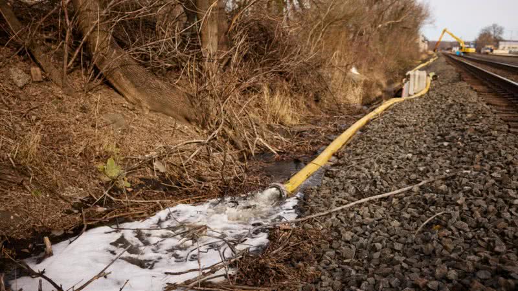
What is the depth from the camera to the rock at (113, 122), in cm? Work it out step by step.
Opposite edges: (104, 121), (126, 121)
Physical span parallel to the image plane ≈ 34.9 cm
Span in pixels = 126 − 104 = 22 px
Focal length ≈ 340 px
Depth = focal length × physical span ÷ span in pixels = 340 × 34.9 ÷ 22 = 539.4 cm
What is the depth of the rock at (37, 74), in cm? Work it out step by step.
Opposite edges: (35, 66), (35, 81)
Physical span parallel to the image plane ≈ 24.3 cm
Span in pixels = 81 − 66 = 15 px
Depth = focal length × physical span ÷ span in pixels = 340 × 24.3 ÷ 15 = 550.8 cm
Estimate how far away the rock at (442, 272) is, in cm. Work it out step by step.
Opposite edges: (441, 264), (441, 278)
Physical span parallel to the image plane ≈ 9.8 cm
Span in pixels = 278 − 264 = 14 px
Depth = focal length × physical span ÷ span in pixels = 340 × 9.8 ÷ 14 = 238.0 cm
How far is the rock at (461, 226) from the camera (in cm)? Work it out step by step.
Opposite edges: (454, 223), (469, 229)
Physical span parallel to the image plane ≈ 13.5 cm
Span in pixels = √((469 − 454)² + (229 − 223)²) = 16 px
Depth = focal length × physical span ÷ span in pixels = 340 × 13.5 ÷ 16 = 286.9 cm
